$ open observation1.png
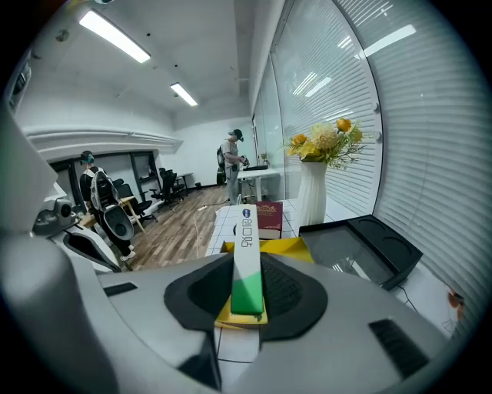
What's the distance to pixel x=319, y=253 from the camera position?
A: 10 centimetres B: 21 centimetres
B
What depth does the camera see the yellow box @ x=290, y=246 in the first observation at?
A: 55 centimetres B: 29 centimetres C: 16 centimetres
B
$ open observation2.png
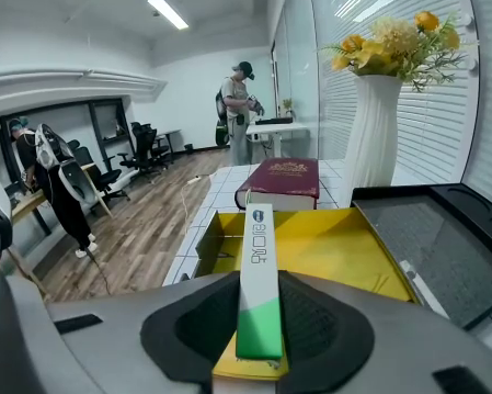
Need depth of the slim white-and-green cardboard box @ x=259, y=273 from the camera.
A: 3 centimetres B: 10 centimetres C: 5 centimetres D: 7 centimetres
B
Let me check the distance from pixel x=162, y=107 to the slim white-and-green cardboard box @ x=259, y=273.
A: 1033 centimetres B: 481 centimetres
B
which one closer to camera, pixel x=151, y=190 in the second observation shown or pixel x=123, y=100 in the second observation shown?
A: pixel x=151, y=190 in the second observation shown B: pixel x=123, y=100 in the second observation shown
A
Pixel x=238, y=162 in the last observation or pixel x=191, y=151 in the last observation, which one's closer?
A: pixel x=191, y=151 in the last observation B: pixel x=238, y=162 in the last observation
B
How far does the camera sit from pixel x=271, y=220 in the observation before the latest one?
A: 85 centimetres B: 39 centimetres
B
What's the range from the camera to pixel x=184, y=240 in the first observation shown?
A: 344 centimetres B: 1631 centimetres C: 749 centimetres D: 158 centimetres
D
